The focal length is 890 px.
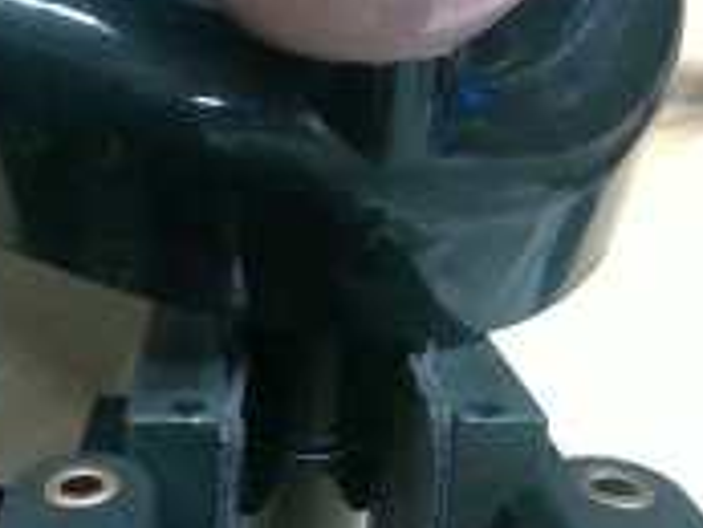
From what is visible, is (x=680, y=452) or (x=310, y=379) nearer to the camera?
(x=310, y=379)

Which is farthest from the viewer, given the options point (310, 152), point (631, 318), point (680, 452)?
point (631, 318)

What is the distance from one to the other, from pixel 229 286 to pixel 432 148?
2.1 centimetres

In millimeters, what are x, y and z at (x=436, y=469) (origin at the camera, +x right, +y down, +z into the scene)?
(7, 18, 78)

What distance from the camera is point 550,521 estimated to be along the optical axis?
0.073m

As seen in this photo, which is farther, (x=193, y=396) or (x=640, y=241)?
(x=640, y=241)

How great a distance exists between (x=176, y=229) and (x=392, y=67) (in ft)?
0.074

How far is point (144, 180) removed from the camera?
0.235 ft

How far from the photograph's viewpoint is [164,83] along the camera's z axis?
0.233 ft

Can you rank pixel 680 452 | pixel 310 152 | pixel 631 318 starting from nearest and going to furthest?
1. pixel 310 152
2. pixel 680 452
3. pixel 631 318

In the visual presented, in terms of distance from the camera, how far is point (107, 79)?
70mm

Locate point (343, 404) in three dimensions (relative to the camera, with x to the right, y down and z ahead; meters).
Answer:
(-0.001, 0.014, 0.090)

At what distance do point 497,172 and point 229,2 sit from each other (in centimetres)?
2.7

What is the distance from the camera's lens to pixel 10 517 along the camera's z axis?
0.065m

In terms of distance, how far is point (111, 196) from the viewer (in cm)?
7.2

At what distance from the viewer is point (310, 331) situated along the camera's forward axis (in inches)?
3.13

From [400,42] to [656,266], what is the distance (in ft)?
0.688

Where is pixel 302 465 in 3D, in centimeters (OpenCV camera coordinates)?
(-0.5, 2.1, 9.0)

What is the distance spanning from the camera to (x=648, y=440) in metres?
0.205

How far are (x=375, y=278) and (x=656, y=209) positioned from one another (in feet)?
0.760

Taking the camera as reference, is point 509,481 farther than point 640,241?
No

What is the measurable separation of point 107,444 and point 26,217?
0.025m

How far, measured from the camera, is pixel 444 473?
0.256ft
